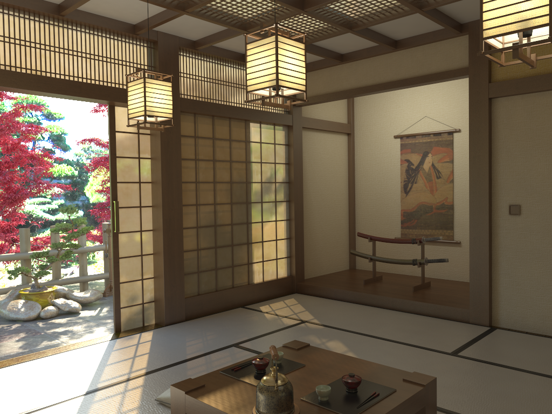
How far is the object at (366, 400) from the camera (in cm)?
229.5
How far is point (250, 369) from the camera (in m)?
2.733
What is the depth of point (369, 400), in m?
2.280
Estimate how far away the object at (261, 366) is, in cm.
268.0
